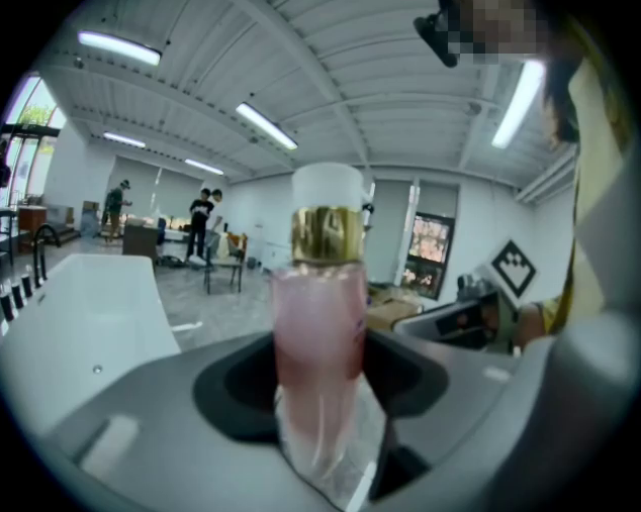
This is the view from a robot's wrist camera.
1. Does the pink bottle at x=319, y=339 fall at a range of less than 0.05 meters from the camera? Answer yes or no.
No
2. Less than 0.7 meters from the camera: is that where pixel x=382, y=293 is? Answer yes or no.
No
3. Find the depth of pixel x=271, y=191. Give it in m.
I'd estimate 4.13 meters.
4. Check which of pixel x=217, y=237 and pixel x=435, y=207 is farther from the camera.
Probably pixel x=435, y=207.
